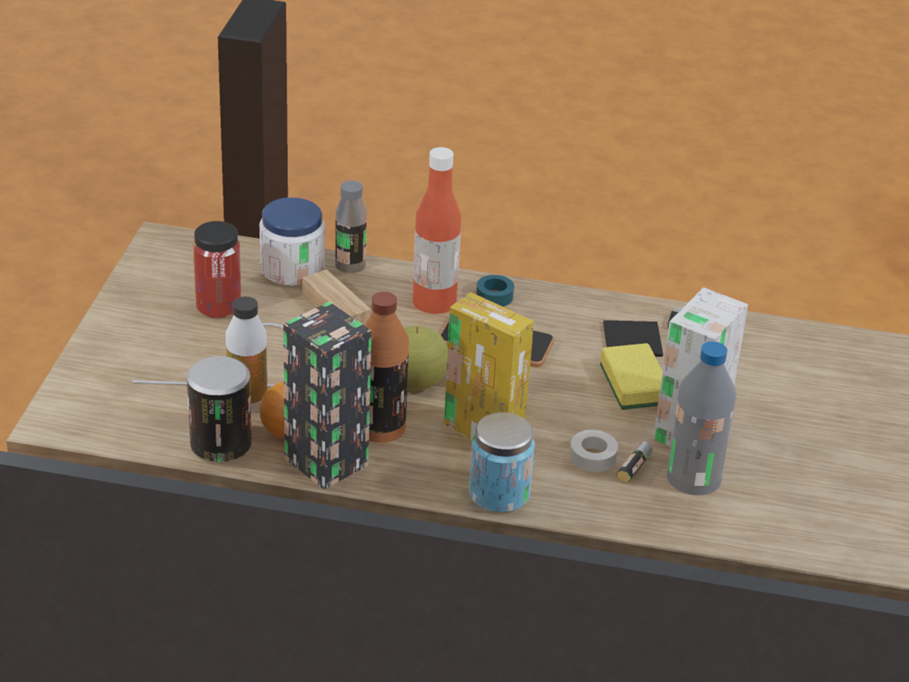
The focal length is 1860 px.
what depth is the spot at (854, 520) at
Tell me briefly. Roughly 2.19 metres from the viewpoint.
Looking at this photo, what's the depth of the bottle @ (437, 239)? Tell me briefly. Around 2.42 metres.
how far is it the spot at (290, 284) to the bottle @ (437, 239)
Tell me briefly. Around 0.23 metres, point to point.
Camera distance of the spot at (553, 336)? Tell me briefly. Somewhere near 2.46 metres.
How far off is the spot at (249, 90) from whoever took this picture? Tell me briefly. About 3.68 metres.
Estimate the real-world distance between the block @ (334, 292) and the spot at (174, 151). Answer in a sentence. My estimate is 2.06 metres.
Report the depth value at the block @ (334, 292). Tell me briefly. Approximately 2.47 metres.
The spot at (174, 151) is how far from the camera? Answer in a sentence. The spot at (174, 151) sits about 4.43 metres away.
